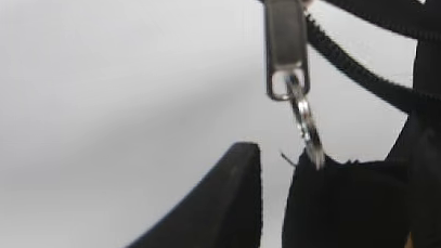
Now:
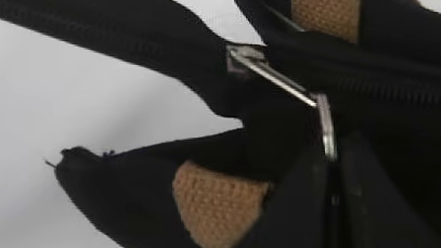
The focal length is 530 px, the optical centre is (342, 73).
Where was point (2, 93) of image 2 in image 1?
[64, 24]
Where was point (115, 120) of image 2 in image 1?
[183, 88]
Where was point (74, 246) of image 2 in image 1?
[112, 205]
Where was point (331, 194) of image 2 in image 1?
on the gripper
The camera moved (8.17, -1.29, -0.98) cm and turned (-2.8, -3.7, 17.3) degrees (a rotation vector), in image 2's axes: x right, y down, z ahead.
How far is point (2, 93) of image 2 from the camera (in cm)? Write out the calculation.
In image 1: (64, 24)
Lens distortion: small
With the camera's turn undone = (64, 24) rotated by (2.8, 3.7, -17.3) degrees = (100, 78)
Disparity in x = 100 - 2 = 98 px
Pixels from centre = 100 - 342 = -242 px
Depth = (focal length * move right - pixels from centre * move ahead) / disparity = (530 * 8.17 - (-242) * (-0.98)) / 98 = (4330.1 - 237.16) / 98 = 4092.94 / 98 = 41.8 cm
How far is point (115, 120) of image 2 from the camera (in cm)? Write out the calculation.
In image 1: (183, 88)
Lens distortion: small
With the camera's turn undone = (183, 88) rotated by (2.8, 3.7, -17.3) degrees = (227, 103)
Disparity in x = 227 - 115 = 112 px
Pixels from centre = 227 - 342 = -115 px
Depth = (focal length * move right - pixels from centre * move ahead) / disparity = (530 * 8.17 - (-115) * (-0.98)) / 112 = (4330.1 - 112.7) / 112 = 4217.4 / 112 = 37.7 cm
